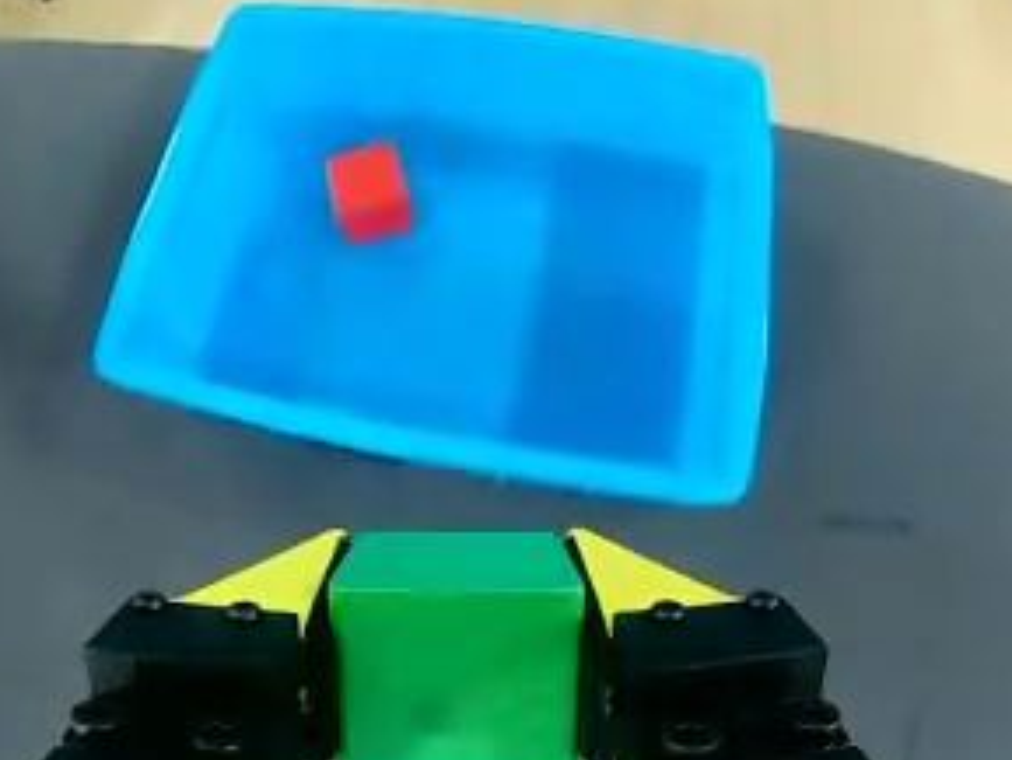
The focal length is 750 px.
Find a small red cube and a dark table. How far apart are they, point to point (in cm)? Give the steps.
Small red cube: at (369, 190), depth ≈ 30.3 cm
Dark table: at (978, 513), depth ≈ 26.4 cm
Difference in the image plane ≈ 30.1 cm
Depth difference = 30.3 - 26.4 = 3.9 cm
Straight-line distance = sqrt(difference in the image plane^2 + depth difference^2) = sqrt(30.1^2 + 3.9^2) = 30.4 cm
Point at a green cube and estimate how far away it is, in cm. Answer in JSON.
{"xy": [453, 670], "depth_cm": 8.7}
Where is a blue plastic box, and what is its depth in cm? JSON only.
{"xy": [418, 436], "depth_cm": 22.5}
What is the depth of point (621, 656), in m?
0.08
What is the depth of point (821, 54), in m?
1.22
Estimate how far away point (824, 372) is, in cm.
29.4
